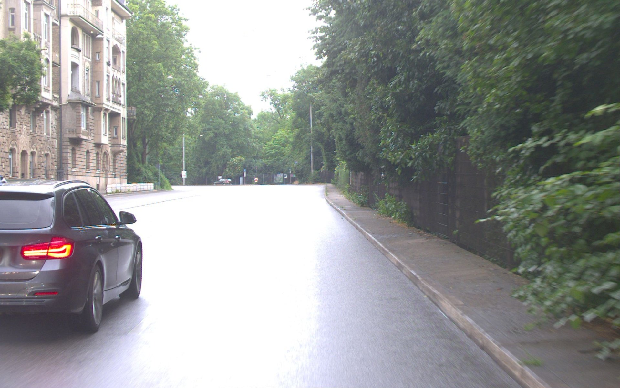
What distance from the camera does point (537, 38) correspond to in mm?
9345

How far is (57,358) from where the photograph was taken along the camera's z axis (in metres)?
9.04

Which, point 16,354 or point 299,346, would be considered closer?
point 16,354

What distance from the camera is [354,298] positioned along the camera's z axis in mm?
13368

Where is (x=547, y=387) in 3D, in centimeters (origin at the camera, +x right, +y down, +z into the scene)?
(160, 131, 742)

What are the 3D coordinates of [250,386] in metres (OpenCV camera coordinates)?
(-0.42, 1.42, 8.08)

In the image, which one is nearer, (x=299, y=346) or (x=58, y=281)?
(x=58, y=281)

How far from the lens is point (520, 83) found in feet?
31.4

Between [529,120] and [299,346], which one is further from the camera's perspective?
[529,120]

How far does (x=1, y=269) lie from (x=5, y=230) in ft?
1.03

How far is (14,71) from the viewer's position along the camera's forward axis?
58.3 m

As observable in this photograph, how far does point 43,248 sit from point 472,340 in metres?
3.98

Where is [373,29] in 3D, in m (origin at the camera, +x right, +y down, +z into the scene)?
(1.44, -3.49, 24.32)

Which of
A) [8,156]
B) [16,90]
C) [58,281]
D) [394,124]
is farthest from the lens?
[8,156]

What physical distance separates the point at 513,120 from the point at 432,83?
1158 centimetres

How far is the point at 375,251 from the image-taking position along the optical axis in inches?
837

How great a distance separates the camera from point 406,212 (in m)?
28.7

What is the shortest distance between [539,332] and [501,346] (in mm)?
462

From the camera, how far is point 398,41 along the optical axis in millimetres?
20066

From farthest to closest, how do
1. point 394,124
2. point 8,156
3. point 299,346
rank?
point 8,156
point 394,124
point 299,346

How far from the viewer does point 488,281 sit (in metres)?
14.0

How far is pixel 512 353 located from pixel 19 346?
4050 mm

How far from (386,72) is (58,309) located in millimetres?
14692
